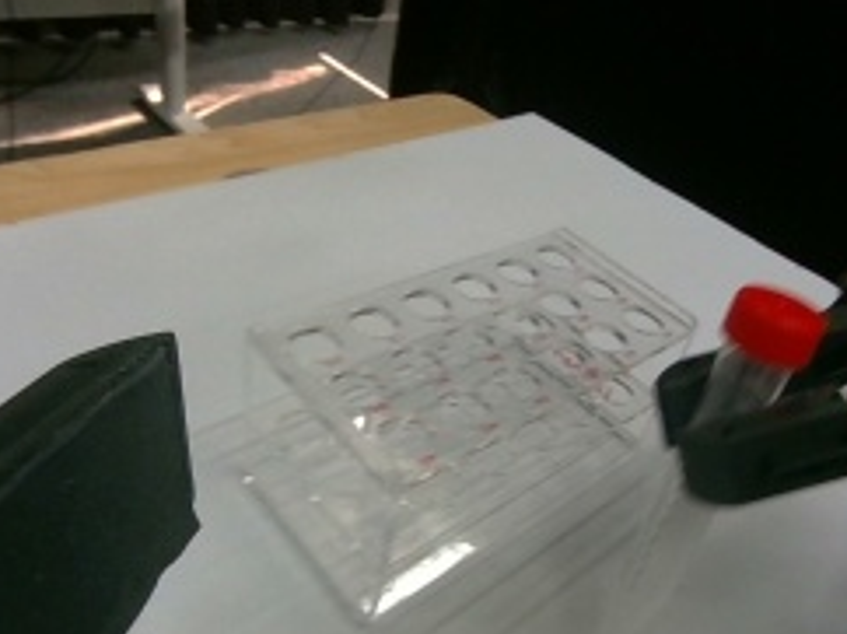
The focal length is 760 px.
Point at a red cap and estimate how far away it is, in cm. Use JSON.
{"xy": [775, 327], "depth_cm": 16.6}
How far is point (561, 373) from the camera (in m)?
0.266
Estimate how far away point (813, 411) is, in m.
0.172
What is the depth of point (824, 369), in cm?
20.4
